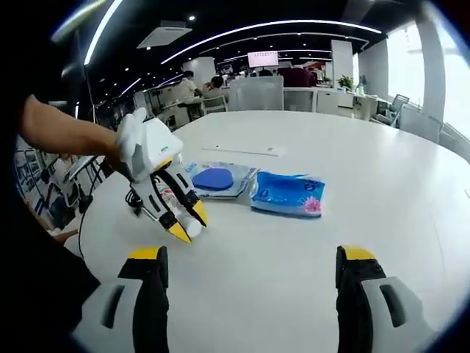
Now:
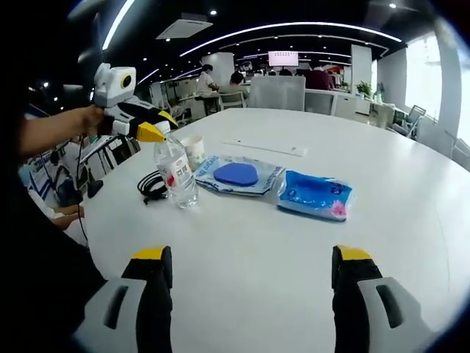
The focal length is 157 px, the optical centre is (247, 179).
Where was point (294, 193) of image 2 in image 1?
[266, 193]
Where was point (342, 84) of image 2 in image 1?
[324, 79]
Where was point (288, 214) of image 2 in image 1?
[262, 214]
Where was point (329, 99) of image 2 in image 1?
[309, 96]
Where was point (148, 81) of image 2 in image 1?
[131, 91]
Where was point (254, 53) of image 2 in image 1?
[234, 55]
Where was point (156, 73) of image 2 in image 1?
[139, 83]
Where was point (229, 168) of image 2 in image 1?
[206, 173]
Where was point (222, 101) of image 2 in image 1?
[205, 106]
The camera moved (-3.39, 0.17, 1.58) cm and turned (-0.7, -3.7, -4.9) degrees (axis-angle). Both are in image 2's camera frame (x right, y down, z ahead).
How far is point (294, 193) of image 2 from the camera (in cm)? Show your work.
Match in image 1: (266, 193)
Lens distortion: small
Without the rotation = (266, 193) rotated by (0.7, 3.7, 4.9) degrees = (275, 193)
Shift in x = 275 - 294 = -19 px
Pixels from centre = 275 - 247 = 28 px
Depth = (focal length * move right - pixels from centre * move ahead) / shift = (157 * (-3.39) - 28 * 1.58) / (-19) = (-532.23 - 44.24) / (-19) = -576.47 / (-19) = 30.3 cm
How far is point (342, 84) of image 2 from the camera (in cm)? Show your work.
Match in image 1: (324, 79)
Lens distortion: too large to triangulate
Estimated depth: about 378.4 cm
